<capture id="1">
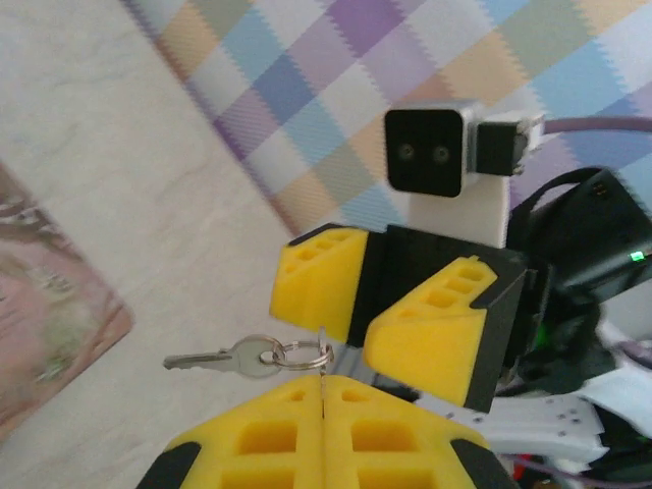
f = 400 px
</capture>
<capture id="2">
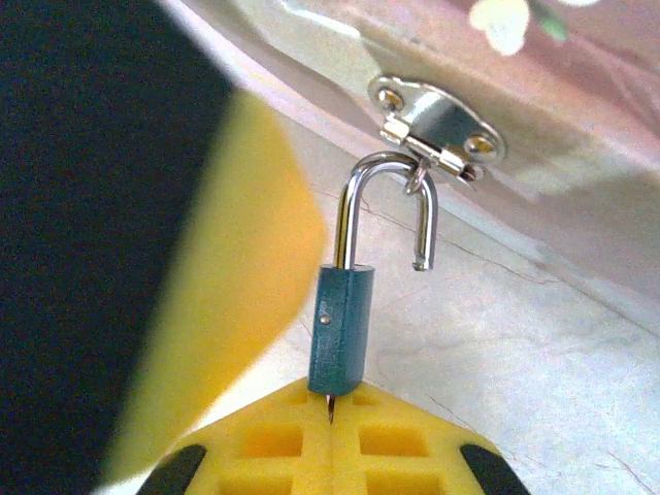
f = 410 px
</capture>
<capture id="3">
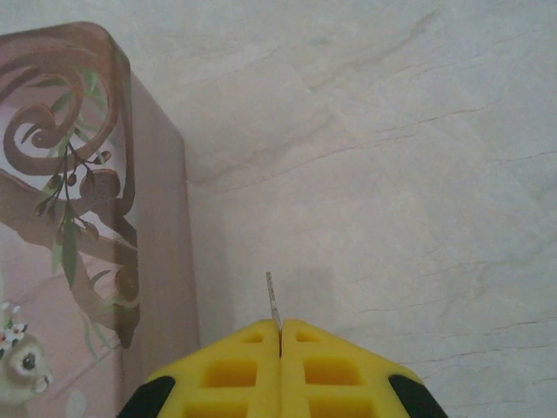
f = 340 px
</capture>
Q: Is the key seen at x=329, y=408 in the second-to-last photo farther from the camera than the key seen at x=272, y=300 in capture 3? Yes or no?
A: No.
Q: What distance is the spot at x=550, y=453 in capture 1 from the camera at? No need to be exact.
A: 41 cm.
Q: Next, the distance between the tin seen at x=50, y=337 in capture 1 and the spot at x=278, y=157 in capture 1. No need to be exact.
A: 53 cm.
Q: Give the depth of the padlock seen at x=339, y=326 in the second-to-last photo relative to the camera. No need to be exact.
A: 8 cm.
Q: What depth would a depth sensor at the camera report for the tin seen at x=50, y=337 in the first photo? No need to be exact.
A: 27 cm.
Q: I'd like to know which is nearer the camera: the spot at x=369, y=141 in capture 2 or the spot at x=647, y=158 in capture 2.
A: The spot at x=647, y=158 in capture 2.
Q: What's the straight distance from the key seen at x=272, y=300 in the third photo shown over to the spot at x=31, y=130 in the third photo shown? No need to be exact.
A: 13 cm.
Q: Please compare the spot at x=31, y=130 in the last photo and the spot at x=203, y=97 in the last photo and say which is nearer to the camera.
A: The spot at x=31, y=130 in the last photo.
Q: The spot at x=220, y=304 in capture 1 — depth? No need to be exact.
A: 51 cm.
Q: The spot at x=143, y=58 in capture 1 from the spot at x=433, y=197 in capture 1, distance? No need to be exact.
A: 60 cm.
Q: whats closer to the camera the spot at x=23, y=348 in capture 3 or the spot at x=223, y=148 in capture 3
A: The spot at x=23, y=348 in capture 3.
